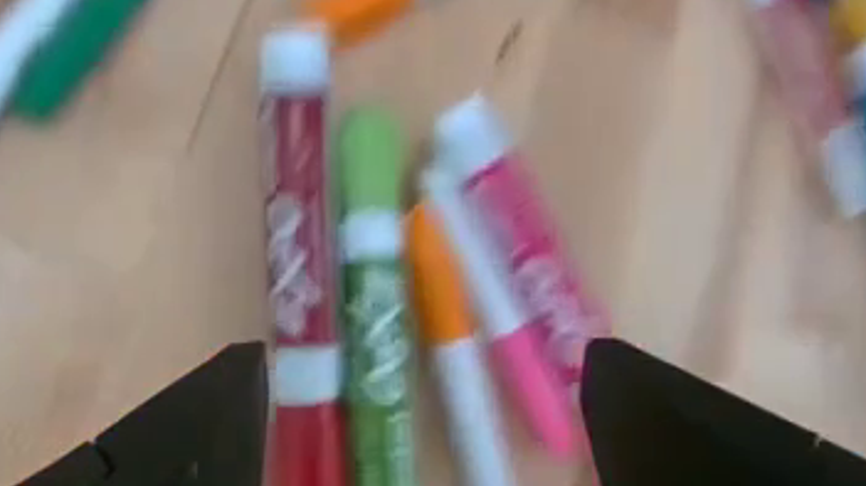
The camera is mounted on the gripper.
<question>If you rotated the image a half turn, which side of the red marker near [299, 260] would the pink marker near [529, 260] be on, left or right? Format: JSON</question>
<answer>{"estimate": "left"}</answer>
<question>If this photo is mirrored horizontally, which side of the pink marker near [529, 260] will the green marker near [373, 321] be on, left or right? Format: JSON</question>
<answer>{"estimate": "right"}</answer>
